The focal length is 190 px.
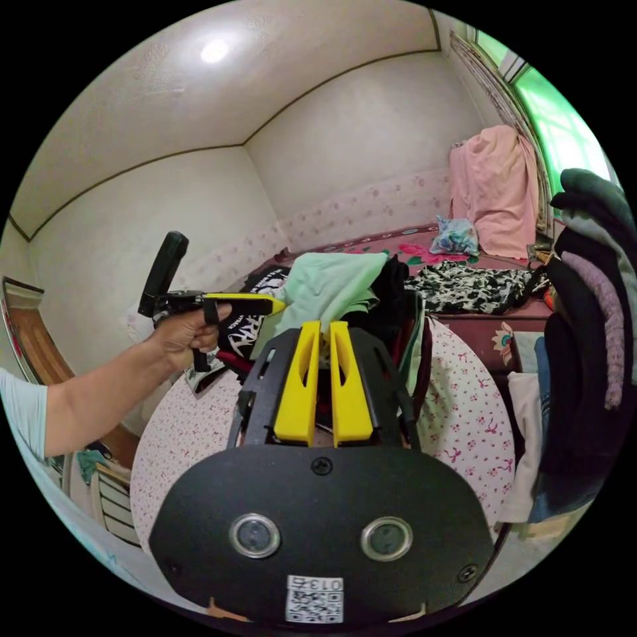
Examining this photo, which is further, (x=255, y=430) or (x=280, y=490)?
(x=255, y=430)

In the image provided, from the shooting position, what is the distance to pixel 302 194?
8.026 feet

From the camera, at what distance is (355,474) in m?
0.042

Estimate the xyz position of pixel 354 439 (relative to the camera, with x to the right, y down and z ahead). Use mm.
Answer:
(13, 41, 59)

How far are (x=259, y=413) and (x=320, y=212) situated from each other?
9.741ft

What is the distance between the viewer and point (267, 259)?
8.888ft

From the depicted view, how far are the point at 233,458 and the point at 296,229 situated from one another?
3.227m

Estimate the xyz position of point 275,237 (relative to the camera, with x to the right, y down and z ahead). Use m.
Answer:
(-0.717, -1.406, 2.804)

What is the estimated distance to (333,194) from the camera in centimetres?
225.3

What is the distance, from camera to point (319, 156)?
74.78 inches

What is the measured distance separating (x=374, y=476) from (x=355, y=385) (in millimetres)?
39

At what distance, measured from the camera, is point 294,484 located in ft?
0.131

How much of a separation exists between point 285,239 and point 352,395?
332.6 centimetres

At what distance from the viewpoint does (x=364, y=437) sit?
0.191 feet

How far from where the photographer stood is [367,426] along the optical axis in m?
0.061

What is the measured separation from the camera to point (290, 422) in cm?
6.3

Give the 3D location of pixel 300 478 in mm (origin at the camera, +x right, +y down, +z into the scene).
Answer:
(-5, 43, 42)
